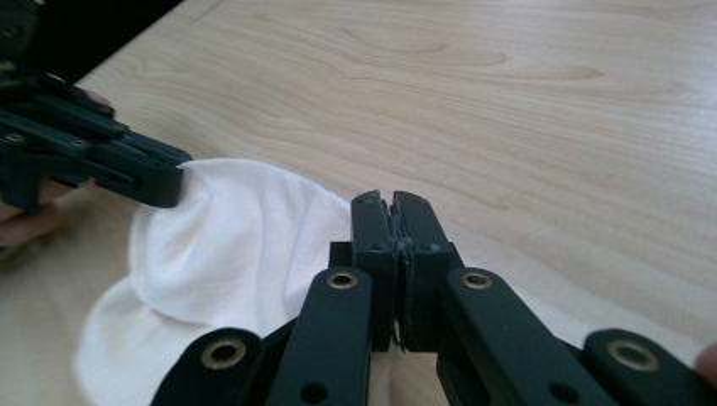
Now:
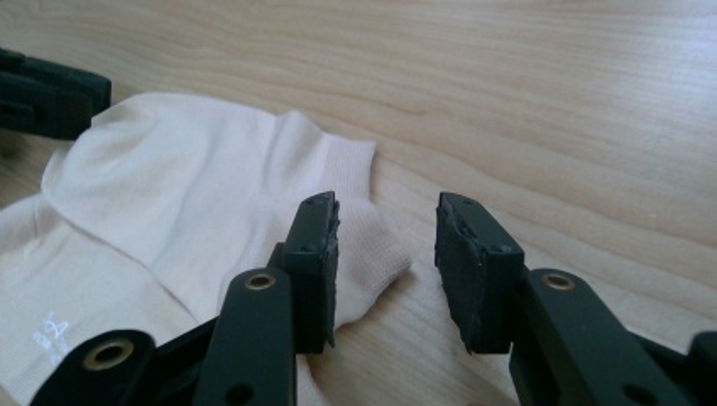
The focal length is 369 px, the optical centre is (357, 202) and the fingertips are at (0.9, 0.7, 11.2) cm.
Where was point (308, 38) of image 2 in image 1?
[388, 115]
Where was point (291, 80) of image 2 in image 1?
[373, 159]
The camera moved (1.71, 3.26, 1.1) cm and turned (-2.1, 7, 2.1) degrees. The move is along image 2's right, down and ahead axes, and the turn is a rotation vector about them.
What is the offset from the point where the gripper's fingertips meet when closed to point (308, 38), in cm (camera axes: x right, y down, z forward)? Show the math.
Match in image 1: (388, 115)
Lens distortion: small
Corrected for the turn = (388, 115) rotated by (2.1, -7, -2.1) degrees = (339, 101)
Disparity in y = 101 - 38 = 63 px
Pixels from centre = 101 - 202 = -101 px
Depth = (focal length × move down - pixels from centre × move ahead) / disparity = (369 × 3.26 - (-101) × 1.1) / 63 = (1202.94 - (-111.1)) / 63 = 1314.04 / 63 = 20.9 cm
Right of the camera = (x - centre x) × depth / focal length = (308 - 357) × 20.9 / 369 = -2.8 cm
Down from the camera = (y - centre y) × depth / focal length = (38 - 202) × 20.9 / 369 = -9.3 cm
Offset = (right, down, depth) - fingertips = (-2.8, -9.3, 20.9) - (0.9, 0.7, 11.2) = (-3.7, -10.0, 9.7) cm
Between the fingers? no
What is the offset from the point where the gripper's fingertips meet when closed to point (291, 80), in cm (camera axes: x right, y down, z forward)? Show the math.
Match in image 1: (373, 159)
Lens distortion: small
Corrected for the turn = (373, 159) rotated by (2.1, -7, -2.1) degrees = (326, 145)
Disparity in y = 145 - 80 = 65 px
Pixels from centre = 145 - 202 = -57 px
Depth = (focal length × move down - pixels from centre × move ahead) / disparity = (369 × 3.26 - (-57) × 1.1) / 65 = (1202.94 - (-62.7)) / 65 = 1265.64 / 65 = 19.5 cm
Right of the camera = (x - centre x) × depth / focal length = (291 - 357) × 19.5 / 369 = -3.5 cm
Down from the camera = (y - centre y) × depth / focal length = (80 - 202) × 19.5 / 369 = -6.4 cm
Offset = (right, down, depth) - fingertips = (-3.5, -6.4, 19.5) - (0.9, 0.7, 11.2) = (-4.4, -7.1, 8.3) cm
Between the fingers? no
